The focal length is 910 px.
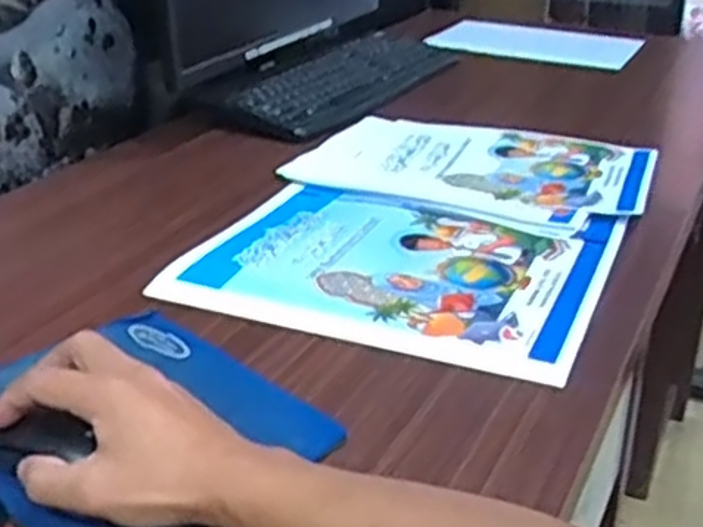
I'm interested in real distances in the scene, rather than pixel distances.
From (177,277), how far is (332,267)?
0.401 feet

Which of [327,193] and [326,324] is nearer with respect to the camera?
[326,324]

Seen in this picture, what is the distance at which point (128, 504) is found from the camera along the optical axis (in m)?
0.436

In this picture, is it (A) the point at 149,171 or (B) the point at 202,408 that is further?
(A) the point at 149,171

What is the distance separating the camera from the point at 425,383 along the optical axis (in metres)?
0.600

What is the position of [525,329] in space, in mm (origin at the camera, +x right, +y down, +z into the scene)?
(124, 47, 647)

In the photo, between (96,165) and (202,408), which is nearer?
(202,408)

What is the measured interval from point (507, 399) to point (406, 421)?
0.070 metres

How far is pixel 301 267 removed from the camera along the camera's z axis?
2.416ft

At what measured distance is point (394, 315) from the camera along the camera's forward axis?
664 millimetres

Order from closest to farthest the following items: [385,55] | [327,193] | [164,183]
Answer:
[327,193] → [164,183] → [385,55]

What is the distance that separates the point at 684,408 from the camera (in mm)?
1996

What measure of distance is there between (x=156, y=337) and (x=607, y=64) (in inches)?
41.66

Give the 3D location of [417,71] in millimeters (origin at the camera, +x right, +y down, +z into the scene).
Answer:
(93, -269, 1269)

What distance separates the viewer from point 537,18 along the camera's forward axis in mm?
1993

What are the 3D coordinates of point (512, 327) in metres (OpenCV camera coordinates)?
(0.116, 0.046, 0.653)

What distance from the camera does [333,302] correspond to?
0.683 meters

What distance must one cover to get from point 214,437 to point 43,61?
0.620 meters

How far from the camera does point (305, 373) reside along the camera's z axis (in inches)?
24.75

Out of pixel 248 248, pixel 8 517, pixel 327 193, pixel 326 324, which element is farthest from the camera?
pixel 327 193

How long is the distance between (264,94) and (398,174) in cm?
22.8

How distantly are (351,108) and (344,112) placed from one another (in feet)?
0.055

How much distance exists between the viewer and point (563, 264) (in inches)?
29.60
